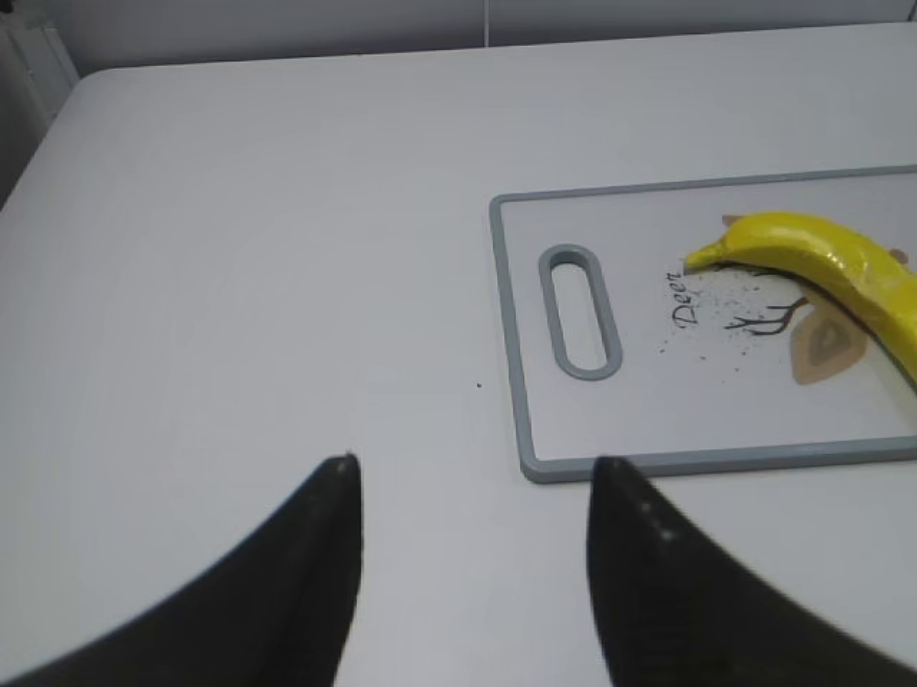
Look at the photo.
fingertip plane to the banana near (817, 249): 12.7 in.
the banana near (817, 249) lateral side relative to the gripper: Right.
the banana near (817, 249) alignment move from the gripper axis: Right: 8.4 in / down: 1.5 in.
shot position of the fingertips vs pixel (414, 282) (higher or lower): Lower.
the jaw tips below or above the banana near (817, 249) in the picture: Below.
